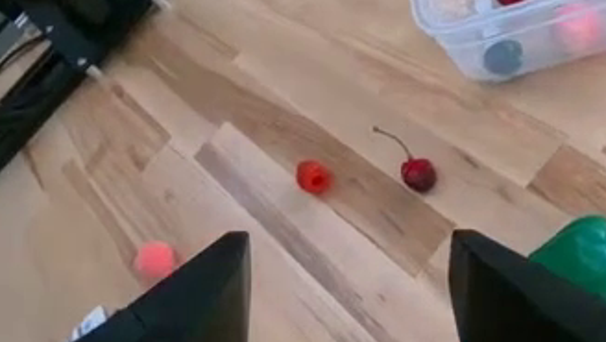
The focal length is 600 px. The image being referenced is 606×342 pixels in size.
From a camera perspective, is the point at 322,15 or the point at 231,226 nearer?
the point at 231,226

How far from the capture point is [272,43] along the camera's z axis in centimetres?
54.4

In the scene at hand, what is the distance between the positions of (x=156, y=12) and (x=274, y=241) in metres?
0.341

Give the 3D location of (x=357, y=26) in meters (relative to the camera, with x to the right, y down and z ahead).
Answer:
(0.046, -0.122, 0.504)

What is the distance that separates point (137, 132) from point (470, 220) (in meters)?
0.336

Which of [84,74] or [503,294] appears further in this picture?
[84,74]

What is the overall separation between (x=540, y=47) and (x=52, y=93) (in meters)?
0.504

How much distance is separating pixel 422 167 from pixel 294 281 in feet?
0.388

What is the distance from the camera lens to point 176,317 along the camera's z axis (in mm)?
72

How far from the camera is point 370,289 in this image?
39.2 cm

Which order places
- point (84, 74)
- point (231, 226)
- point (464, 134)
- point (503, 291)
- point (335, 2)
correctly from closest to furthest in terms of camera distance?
1. point (503, 291)
2. point (464, 134)
3. point (231, 226)
4. point (335, 2)
5. point (84, 74)

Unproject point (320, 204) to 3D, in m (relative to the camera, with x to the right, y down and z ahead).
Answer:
(0.013, 0.024, 0.441)

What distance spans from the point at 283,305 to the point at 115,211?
20.7 centimetres

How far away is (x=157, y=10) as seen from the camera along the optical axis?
657mm

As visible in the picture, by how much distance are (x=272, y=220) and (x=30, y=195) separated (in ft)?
0.984

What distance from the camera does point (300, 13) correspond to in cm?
54.5

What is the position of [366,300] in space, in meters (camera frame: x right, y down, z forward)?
(0.041, 0.083, 0.390)

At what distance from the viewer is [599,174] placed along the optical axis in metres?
0.358

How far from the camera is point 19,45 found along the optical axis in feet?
2.489

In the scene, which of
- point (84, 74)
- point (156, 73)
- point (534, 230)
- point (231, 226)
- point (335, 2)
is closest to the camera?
point (534, 230)

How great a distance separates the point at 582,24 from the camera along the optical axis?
35.6 centimetres

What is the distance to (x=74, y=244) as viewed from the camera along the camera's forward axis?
0.546 m

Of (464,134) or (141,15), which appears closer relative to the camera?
(464,134)
